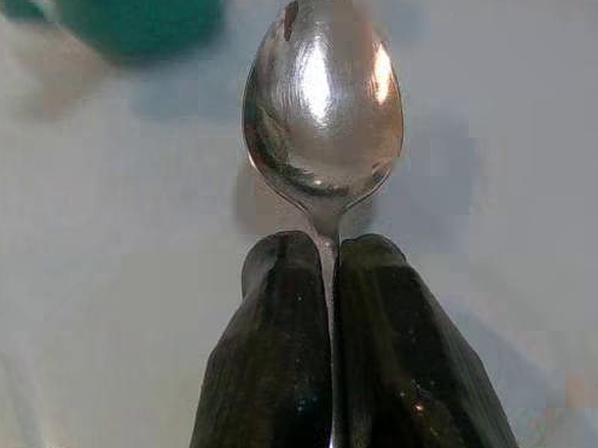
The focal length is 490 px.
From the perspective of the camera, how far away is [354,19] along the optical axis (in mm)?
124

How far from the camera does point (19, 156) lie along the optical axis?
0.538ft

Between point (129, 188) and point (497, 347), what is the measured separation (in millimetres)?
109

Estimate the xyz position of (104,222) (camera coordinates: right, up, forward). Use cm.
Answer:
(-5.7, 0.0, 14.0)

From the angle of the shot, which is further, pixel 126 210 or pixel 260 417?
pixel 126 210

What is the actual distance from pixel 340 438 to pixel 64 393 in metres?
0.067

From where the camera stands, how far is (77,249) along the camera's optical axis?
5.27 inches

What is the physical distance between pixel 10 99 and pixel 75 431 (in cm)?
14.3

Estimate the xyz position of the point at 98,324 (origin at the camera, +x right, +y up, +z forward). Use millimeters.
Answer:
(-49, -24, 117)

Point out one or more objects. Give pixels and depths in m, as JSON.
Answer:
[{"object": "silver spoon", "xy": [321, 100], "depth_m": 0.119}]

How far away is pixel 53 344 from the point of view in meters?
0.114

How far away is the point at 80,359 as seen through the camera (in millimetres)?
112

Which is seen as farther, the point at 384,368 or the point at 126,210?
the point at 126,210

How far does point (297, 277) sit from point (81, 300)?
7.1cm

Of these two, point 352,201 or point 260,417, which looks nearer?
point 260,417

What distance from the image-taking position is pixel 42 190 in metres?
0.151

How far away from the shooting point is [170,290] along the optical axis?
12.2 centimetres

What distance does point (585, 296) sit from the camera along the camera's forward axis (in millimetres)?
114
